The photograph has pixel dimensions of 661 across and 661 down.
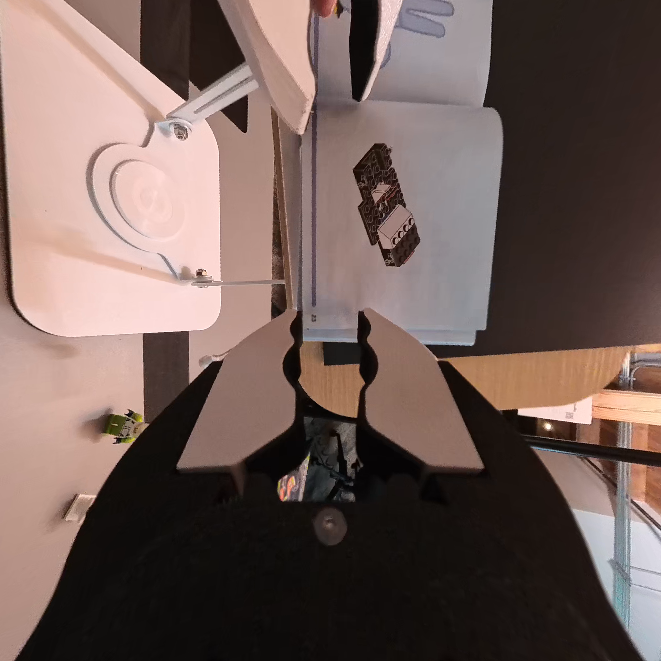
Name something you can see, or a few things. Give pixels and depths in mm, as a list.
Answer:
- booklet (429, 179): 147 mm

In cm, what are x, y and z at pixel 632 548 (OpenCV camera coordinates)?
(343.0, 247.9, 315.3)

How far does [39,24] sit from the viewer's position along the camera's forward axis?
177 millimetres

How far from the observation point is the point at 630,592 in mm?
3093

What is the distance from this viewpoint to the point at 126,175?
219mm

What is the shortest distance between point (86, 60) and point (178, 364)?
0.800 ft

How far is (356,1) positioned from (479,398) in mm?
154

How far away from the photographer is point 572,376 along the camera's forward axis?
0.642ft

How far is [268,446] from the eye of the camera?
6.7 centimetres

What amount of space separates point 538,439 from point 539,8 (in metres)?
1.242

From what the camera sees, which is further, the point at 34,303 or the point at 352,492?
the point at 352,492

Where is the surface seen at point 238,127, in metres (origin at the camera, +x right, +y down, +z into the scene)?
(-0.116, -0.255, 0.348)

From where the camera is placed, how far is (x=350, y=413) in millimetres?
197

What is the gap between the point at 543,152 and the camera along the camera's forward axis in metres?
0.164

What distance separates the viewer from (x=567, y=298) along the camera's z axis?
7.21 inches

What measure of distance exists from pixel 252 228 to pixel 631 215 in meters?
0.365

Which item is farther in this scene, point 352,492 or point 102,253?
point 352,492

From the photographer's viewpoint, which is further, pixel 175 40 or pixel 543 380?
pixel 175 40
